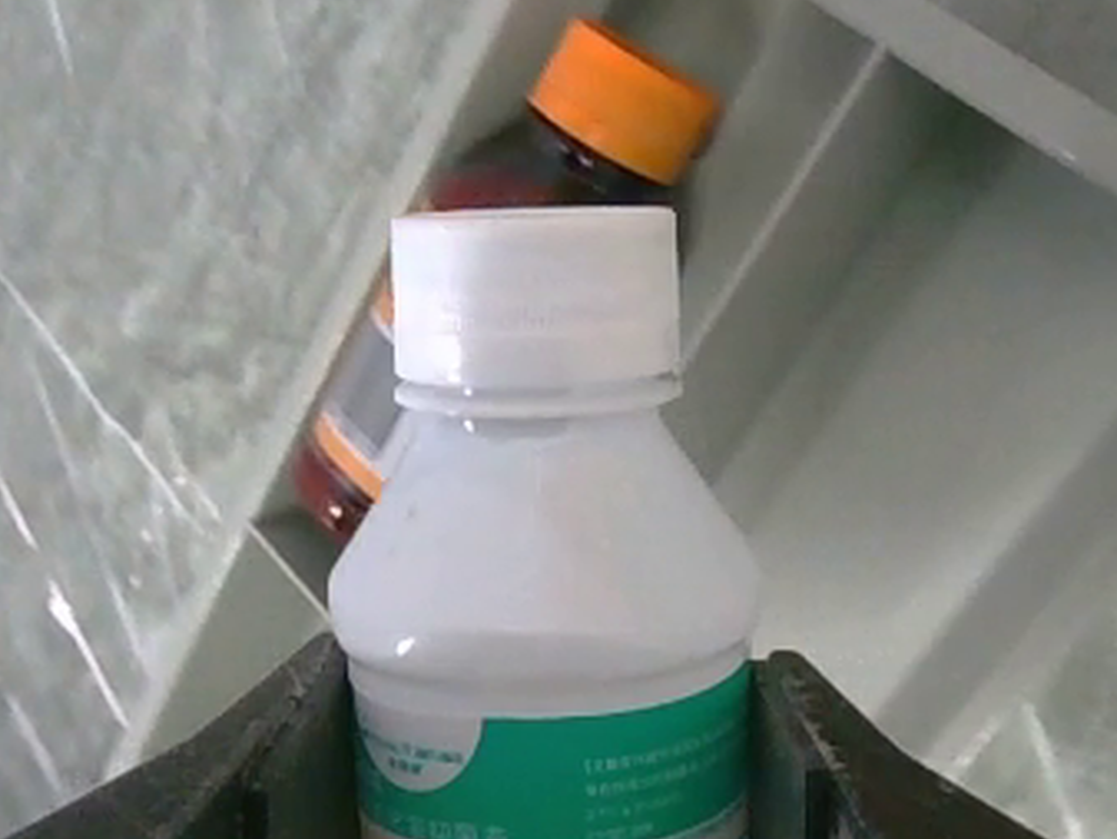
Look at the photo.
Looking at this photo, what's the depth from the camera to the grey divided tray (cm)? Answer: 21.2 cm
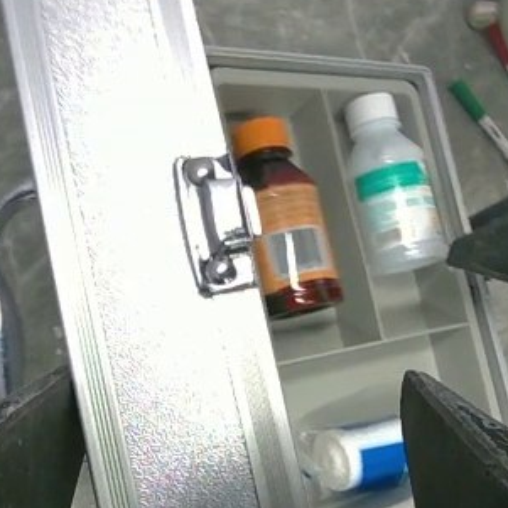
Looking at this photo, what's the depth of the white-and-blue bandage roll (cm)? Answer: 32.2 cm
